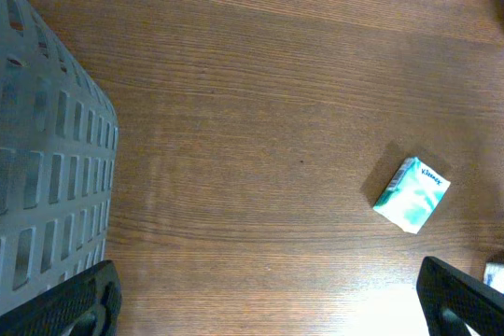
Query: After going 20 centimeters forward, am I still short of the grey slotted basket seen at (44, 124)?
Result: no
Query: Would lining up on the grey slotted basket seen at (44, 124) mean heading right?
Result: no
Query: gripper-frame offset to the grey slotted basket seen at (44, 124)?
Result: left: 11.1 centimeters, then up: 2.7 centimeters, then forward: 7.2 centimeters
